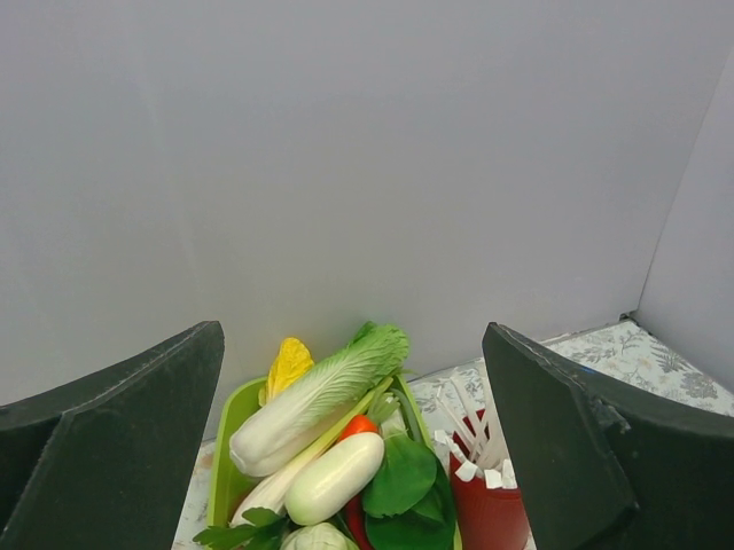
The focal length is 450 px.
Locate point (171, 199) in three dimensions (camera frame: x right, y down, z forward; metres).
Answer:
(-0.220, -0.094, 0.529)

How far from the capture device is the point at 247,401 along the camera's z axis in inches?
26.94

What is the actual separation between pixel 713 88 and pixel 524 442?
856mm

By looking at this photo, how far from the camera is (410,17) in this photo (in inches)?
20.19

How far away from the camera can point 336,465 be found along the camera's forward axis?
0.503 meters

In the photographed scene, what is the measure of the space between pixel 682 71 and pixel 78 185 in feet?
2.763

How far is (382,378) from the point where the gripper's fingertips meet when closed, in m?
0.524

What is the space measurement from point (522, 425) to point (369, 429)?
1.599 ft

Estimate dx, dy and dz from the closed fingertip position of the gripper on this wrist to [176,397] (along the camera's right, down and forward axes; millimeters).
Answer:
(-44, 12, -37)

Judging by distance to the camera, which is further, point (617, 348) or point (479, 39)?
point (617, 348)

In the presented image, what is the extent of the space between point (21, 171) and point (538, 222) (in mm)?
696

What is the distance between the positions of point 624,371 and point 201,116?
782mm

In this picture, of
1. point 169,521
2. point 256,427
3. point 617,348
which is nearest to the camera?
point 169,521

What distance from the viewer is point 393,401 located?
64.6cm

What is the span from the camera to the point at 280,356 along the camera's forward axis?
2.199 ft

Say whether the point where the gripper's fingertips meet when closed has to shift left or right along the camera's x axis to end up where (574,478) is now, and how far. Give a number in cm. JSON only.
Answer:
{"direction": "right", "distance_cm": 4.5}

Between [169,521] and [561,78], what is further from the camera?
[561,78]

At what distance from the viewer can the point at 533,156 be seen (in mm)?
660

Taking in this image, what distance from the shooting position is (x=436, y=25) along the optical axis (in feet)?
1.727

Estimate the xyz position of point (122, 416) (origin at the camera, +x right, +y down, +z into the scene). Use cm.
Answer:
(-4.6, 2.7, 8.7)

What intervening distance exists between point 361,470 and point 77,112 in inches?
19.16

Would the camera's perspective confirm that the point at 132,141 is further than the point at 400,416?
No

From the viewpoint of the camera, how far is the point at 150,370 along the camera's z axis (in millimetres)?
99

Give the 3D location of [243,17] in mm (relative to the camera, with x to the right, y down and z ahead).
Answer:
(-119, -271, 462)

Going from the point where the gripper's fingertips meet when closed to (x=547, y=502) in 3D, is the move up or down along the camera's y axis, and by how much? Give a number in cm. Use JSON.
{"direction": "down", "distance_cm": 3.3}

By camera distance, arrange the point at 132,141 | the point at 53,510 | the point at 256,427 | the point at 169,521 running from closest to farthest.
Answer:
the point at 53,510, the point at 169,521, the point at 132,141, the point at 256,427

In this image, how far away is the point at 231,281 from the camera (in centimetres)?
60.5
